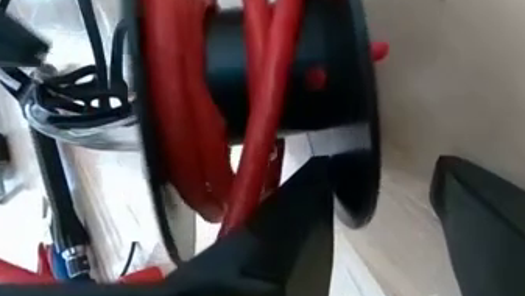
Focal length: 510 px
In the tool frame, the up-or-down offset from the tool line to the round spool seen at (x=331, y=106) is 0.9 inches up.
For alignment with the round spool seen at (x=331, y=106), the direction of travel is left.
